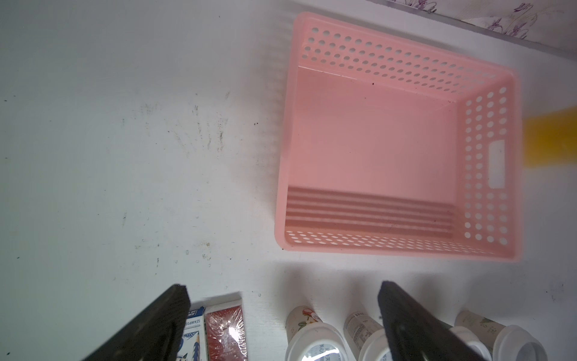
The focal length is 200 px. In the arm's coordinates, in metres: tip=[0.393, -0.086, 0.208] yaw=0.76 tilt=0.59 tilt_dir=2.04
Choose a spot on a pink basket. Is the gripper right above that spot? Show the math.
Pink basket: pixel (399, 177)
Spot straight below the gripper: (258, 229)
Gap right in the image ≈ 0.231 m
Gap up in the image ≈ 0.074 m
Image right, in the arm's axes = (cos(yaw), sin(yaw)) = (cos(0.76), sin(0.76)) = (0.725, 0.689)
Image up, in the arm's axes = (-sin(yaw), cos(yaw)) = (-0.689, 0.725)
Move = gap right * image right + gap up * image up = 0.231 * (0.725, 0.689) + 0.074 * (-0.689, 0.725) = (0.116, 0.213) m
New position = tip + move = (0.393, -0.086) + (0.116, 0.213) = (0.509, 0.127) m
Length of the move = sqrt(0.116^2 + 0.213^2) = 0.243 m
Lined up (within 0.02 m)? 0.243 >= 0.02, so no
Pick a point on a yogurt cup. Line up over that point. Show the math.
Yogurt cup: pixel (365, 337)
Spot straight below the gripper: (258, 229)
Gap right in the image ≈ 0.135 m
Gap up in the image ≈ -0.124 m
Image right, in the arm's axes = (cos(yaw), sin(yaw)) = (cos(0.76), sin(0.76)) = (0.725, 0.689)
Image up, in the arm's axes = (-sin(yaw), cos(yaw)) = (-0.689, 0.725)
Move = gap right * image right + gap up * image up = 0.135 * (0.725, 0.689) + (-0.124) * (-0.689, 0.725) = (0.183, 0.003) m
New position = tip + move = (0.393, -0.086) + (0.183, 0.003) = (0.576, -0.083) m
Length of the move = sqrt(0.183^2 + 0.003^2) = 0.183 m
Lined up to begin with (within 0.02 m)? 0.183 >= 0.02, so no
